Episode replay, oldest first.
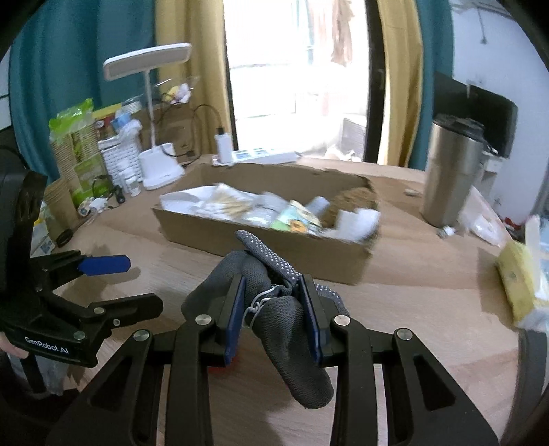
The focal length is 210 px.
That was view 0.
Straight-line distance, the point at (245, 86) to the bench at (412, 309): 240.8 centimeters.
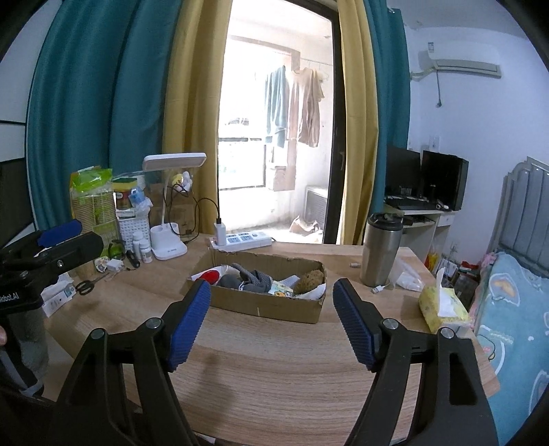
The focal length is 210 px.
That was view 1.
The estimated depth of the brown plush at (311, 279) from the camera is 38.4 centimeters.
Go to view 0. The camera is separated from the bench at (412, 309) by 17.1 centimeters.
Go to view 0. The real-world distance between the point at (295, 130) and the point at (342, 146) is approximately 61.4 centimeters.
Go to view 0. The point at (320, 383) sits 8.3 centimeters from the camera.
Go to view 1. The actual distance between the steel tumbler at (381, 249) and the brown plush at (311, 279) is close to 17.5 centimeters.
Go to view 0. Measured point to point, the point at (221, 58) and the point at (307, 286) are 64.9 centimeters apart.
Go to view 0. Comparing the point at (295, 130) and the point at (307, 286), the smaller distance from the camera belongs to the point at (307, 286).
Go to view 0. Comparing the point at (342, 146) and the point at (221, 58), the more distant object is the point at (342, 146).
